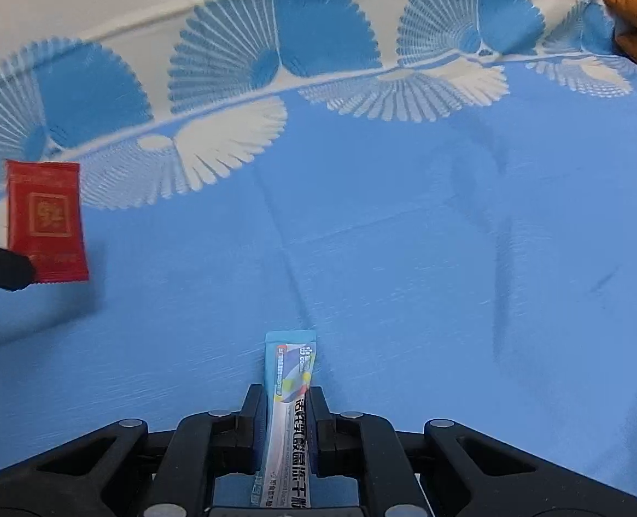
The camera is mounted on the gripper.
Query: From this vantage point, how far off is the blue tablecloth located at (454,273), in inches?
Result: 9.5
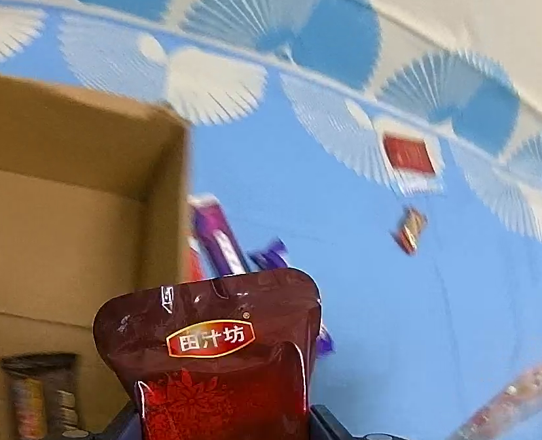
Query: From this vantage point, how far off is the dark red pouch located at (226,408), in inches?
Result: 5.0
